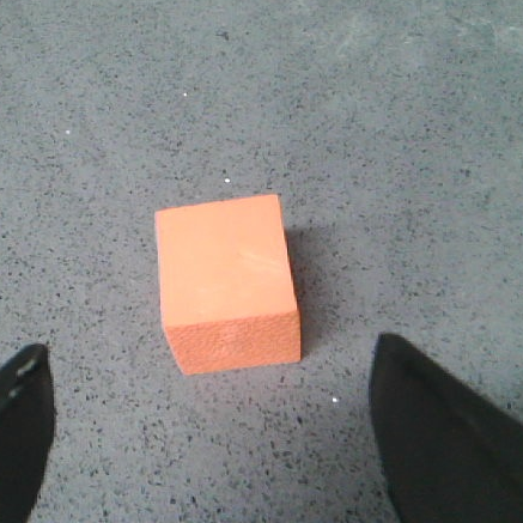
Query: How long is the orange cube, measured along its longest visible side? Round it. Tell me briefly.
Result: Tip to tip, the orange cube measures about 8 centimeters.
Query: Does the orange cube measure less than 10 centimeters from side to side?
Result: Yes
Query: Tell me how far into the scene the orange cube sits, measured from the camera. Round it. Use a full sentence.
Result: From the look of it, the orange cube is 25 centimeters from the camera.
